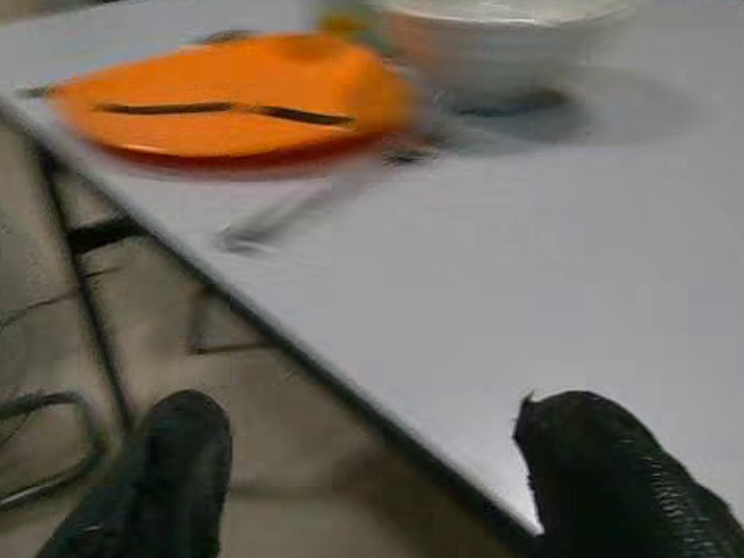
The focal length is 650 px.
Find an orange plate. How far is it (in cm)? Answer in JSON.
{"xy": [319, 73], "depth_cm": 47.5}
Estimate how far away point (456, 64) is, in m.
0.38
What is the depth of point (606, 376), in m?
0.24
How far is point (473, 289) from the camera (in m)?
0.28
